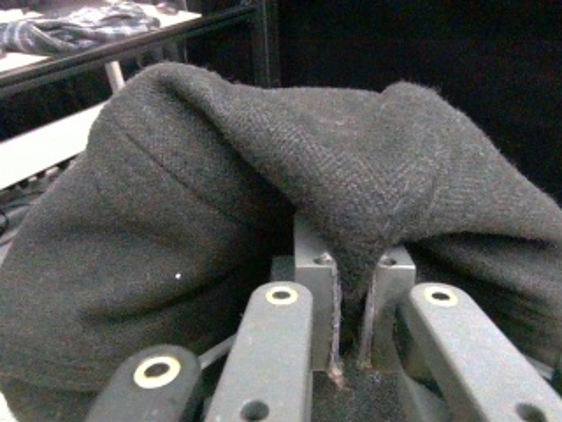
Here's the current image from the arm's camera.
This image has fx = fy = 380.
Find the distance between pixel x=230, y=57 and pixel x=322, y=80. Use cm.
About 36.1 cm.

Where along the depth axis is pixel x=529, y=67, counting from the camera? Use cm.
About 106.8 cm.

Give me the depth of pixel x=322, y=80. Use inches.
About 58.1 in.

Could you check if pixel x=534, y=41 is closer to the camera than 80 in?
Yes.

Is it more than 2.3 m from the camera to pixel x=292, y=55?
No.

